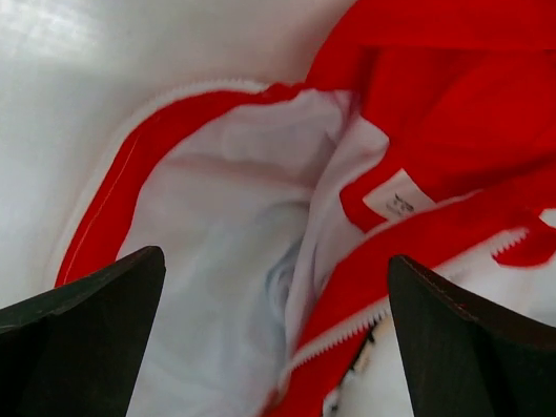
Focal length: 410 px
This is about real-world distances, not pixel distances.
The straight-line distance between the point at (43, 275) and the point at (457, 224) is 242 millimeters.
distance from the point at (332, 139) to the point at (490, 197) is roughly 100 millimeters
Along the camera's viewing axis, the point at (332, 139) is 263 millimeters out.
Between the point at (457, 224) and the point at (95, 359), the one more in the foreground is the point at (95, 359).
The point at (38, 202) sits 232 millimeters from the camera.
Relative to the camera, the point at (490, 197) sits at a depth of 233 millimeters.
Along the camera's viewing axis, the point at (338, 6) is 244 millimeters out.
